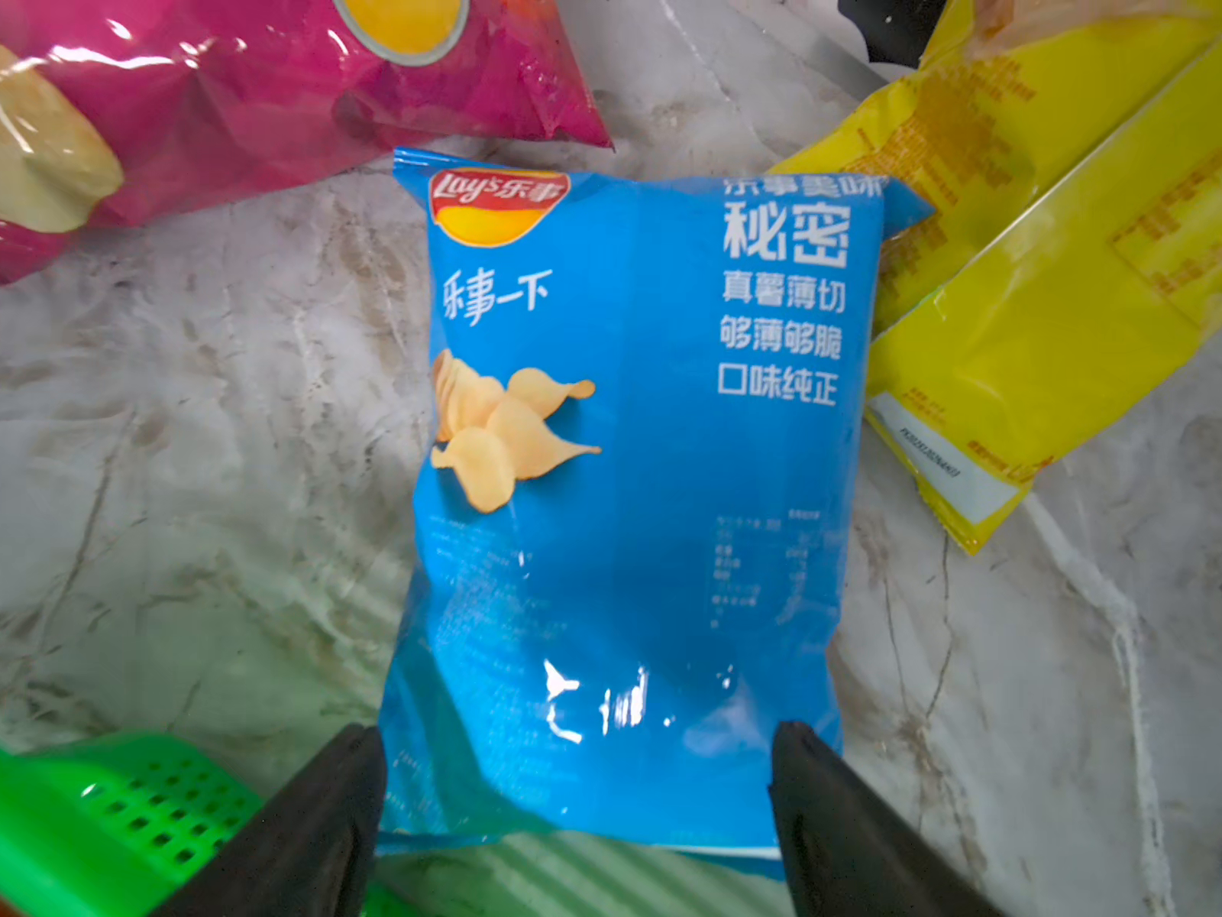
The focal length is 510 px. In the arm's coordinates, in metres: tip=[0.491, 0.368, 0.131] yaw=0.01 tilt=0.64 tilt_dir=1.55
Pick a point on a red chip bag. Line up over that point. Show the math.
Red chip bag: at (56, 119)
Spot straight below the gripper: (576, 693)
Gap right in the picture ≈ -0.154 m
Gap up in the picture ≈ 0.149 m
Picture right, in the arm's axes = (cos(yaw), sin(yaw)) = (cos(0.01), sin(0.01)) = (1.000, 0.010)
Picture up, in the arm's axes = (-sin(yaw), cos(yaw)) = (-0.010, 1.000)
Move = gap right · picture right + gap up · picture up = -0.154 · (1.000, 0.010) + 0.149 · (-0.010, 1.000) = (-0.155, 0.147) m
Goal = tip + move = (0.491, 0.368) + (-0.155, 0.147) = (0.336, 0.515) m
Length of the move = √((-0.155)² + 0.147²) = 0.214 m
Lined up already (within 0.02 m)? 0.214 ≥ 0.02, so no
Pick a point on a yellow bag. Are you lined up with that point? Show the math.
Yellow bag: at (1110, 269)
Spot straight below the gripper: (576, 693)
Gap right in the picture ≈ 0.144 m
Gap up in the picture ≈ 0.105 m
Picture right, in the arm's axes = (cos(yaw), sin(yaw)) = (cos(0.01), sin(0.01)) = (1.000, 0.010)
Picture up, in the arm's axes = (-sin(yaw), cos(yaw)) = (-0.010, 1.000)
Move = gap right · picture right + gap up · picture up = 0.144 · (1.000, 0.010) + 0.105 · (-0.010, 1.000) = (0.143, 0.106) m
Goal = tip + move = (0.491, 0.368) + (0.143, 0.106) = (0.634, 0.474) m
Length of the move = √(0.143² + 0.106²) = 0.178 m
Lined up (within 0.02 m)? 0.178 ≥ 0.02, so no
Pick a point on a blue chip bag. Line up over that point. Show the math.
Blue chip bag: at (651, 329)
Spot straight below the gripper: (576, 693)
Gap right in the picture ≈ 0.019 m
Gap up in the picture ≈ 0.085 m
Picture right, in the arm's axes = (cos(yaw), sin(yaw)) = (cos(0.01), sin(0.01)) = (1.000, 0.010)
Picture up, in the arm's axes = (-sin(yaw), cos(yaw)) = (-0.010, 1.000)
Move = gap right · picture right + gap up · picture up = 0.019 · (1.000, 0.010) + 0.085 · (-0.010, 1.000) = (0.018, 0.085) m
Goal = tip + move = (0.491, 0.368) + (0.018, 0.085) = (0.509, 0.453) m
Length of the move = √(0.018² + 0.085²) = 0.087 m
Lined up already (within 0.02 m)? 0.087 ≥ 0.02, so no
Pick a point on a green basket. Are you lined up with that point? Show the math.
Green basket: at (86, 826)
Spot straight below the gripper: (576, 693)
Gap right in the picture ≈ -0.100 m
Gap up in the picture ≈ -0.019 m
Picture right, in the arm's axes = (cos(yaw), sin(yaw)) = (cos(0.01), sin(0.01)) = (1.000, 0.010)
Picture up, in the arm's axes = (-sin(yaw), cos(yaw)) = (-0.010, 1.000)
Move = gap right · picture right + gap up · picture up = -0.100 · (1.000, 0.010) + (-0.019) · (-0.010, 1.000) = (-0.100, -0.020) m
Goal = tip + move = (0.491, 0.368) + (-0.100, -0.020) = (0.391, 0.348) m
Length of the move = √((-0.100)² + (-0.020)²) = 0.102 m
Lined up (within 0.02 m)? 0.102 ≥ 0.02, so no
